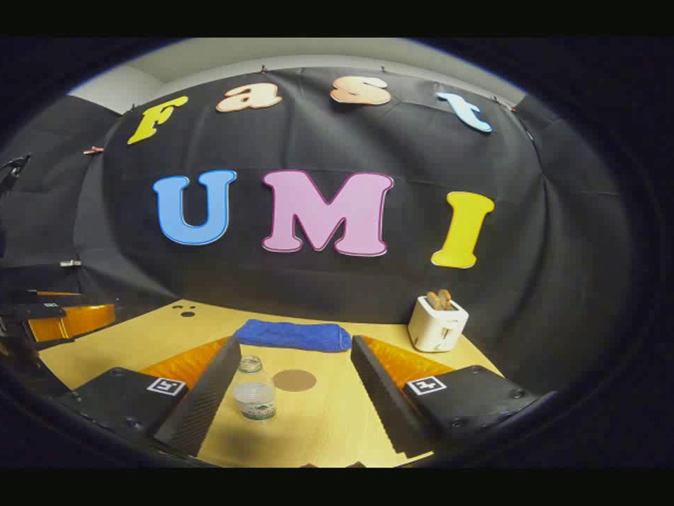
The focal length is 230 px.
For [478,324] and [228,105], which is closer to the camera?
[228,105]

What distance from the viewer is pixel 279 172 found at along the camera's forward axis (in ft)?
2.12

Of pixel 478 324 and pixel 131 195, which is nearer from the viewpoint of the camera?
pixel 131 195

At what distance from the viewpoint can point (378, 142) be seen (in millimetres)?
641

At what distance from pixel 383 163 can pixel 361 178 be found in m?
0.09

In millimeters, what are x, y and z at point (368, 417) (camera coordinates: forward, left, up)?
(379, -93, -393)

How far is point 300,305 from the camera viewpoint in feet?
2.45

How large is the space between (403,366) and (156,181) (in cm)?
92.6

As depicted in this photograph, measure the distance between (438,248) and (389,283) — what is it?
0.21 m

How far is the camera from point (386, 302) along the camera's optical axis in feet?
2.46

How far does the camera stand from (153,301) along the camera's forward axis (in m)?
0.71

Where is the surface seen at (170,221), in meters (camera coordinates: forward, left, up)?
(0.649, 0.566, 0.145)

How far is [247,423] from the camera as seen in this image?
303 millimetres

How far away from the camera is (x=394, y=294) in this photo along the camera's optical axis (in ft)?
2.44

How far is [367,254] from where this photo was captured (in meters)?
0.70

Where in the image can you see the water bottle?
(254, 393)

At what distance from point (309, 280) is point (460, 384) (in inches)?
26.35

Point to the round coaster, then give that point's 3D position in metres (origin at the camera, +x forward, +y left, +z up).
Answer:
(294,380), at (0.486, 0.091, -0.357)
